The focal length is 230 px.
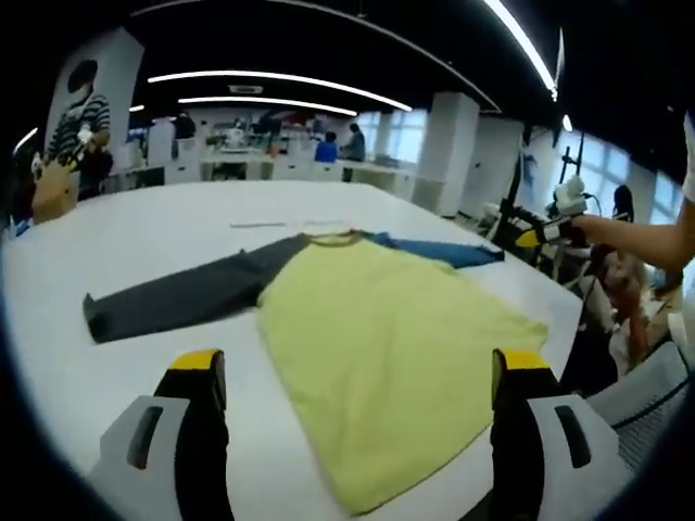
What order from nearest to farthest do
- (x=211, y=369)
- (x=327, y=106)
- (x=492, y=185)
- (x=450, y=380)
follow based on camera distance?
(x=211, y=369), (x=450, y=380), (x=492, y=185), (x=327, y=106)

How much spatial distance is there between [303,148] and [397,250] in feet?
7.504

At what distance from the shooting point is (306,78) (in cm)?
352.9

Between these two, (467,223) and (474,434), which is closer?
(474,434)

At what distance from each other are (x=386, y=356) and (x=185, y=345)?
0.707ft

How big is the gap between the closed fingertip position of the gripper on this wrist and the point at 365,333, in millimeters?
130

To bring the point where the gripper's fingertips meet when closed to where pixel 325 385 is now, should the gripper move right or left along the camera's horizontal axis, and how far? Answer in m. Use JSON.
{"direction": "left", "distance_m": 0.026}

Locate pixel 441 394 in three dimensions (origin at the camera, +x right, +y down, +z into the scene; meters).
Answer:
(0.081, 0.133, 0.181)

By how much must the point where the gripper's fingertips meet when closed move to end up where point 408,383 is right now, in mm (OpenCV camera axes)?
(52, 72, 68)

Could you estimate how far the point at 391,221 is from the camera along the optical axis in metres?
0.662

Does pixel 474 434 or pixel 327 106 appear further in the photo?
pixel 327 106

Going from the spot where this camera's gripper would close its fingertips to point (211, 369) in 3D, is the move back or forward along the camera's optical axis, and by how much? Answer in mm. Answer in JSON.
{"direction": "back", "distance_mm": 53}

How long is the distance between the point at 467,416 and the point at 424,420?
4.5 centimetres

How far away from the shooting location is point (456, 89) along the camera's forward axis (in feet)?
10.522

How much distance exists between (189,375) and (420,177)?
3563 mm

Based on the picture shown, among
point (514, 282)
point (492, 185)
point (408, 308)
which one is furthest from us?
point (492, 185)

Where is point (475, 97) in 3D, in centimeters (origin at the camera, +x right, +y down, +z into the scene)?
(222.8, -300.9, 316.2)

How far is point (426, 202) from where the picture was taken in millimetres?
4134

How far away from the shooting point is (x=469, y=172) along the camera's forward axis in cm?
419.6

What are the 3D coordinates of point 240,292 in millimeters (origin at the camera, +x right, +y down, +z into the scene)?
(-148, 46, 263)

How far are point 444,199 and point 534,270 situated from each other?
379.9 cm

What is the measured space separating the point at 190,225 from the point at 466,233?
0.792m

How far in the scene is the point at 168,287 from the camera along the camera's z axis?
0.776 ft

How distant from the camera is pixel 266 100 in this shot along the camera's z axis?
4.278 meters

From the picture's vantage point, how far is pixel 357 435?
13.8 centimetres

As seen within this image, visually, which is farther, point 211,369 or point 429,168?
point 429,168

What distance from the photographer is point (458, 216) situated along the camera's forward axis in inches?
172.78
